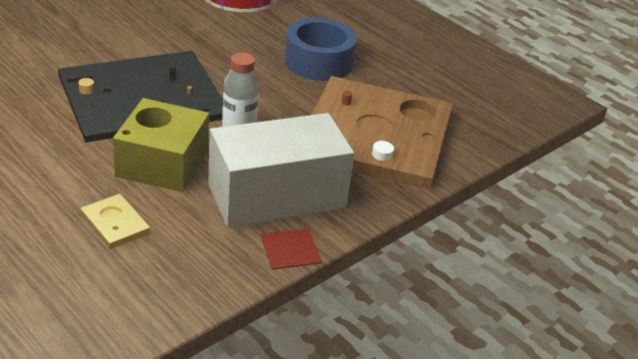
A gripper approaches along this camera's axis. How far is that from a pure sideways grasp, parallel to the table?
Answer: Approx. 38°
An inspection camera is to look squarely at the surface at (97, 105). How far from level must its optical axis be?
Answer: Approx. 90°
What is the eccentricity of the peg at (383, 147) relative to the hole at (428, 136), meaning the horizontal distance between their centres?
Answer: Approx. 3.2 in
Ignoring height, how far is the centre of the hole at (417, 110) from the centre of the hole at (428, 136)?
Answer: Approx. 2.5 in
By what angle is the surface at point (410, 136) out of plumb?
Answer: Approx. 90°
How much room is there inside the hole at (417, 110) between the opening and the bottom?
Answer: Approx. 0.6 in
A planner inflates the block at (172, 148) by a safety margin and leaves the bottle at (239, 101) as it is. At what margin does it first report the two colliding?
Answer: Approx. 1.3 in
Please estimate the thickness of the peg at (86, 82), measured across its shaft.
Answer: Approx. 0.8 in
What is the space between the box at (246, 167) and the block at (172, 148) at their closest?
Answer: Approx. 0.9 in
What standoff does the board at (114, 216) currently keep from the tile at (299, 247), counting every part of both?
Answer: Approx. 5.0 in
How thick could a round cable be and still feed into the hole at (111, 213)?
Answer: Approx. 1.0 in
